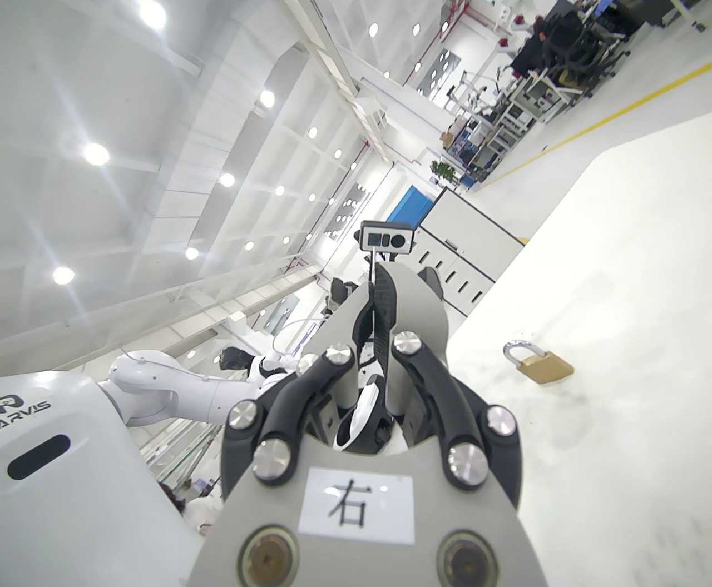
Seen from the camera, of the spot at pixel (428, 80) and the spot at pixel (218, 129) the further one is the spot at pixel (428, 80).
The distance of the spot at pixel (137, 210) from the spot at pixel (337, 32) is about 3.5m.
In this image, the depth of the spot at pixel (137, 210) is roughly 3.0m.
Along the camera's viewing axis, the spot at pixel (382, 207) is 5.9m out.
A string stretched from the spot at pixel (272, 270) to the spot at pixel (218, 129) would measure 3.4m.
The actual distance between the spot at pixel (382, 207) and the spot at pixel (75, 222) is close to 4.9m.
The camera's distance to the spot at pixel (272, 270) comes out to 6.1m.
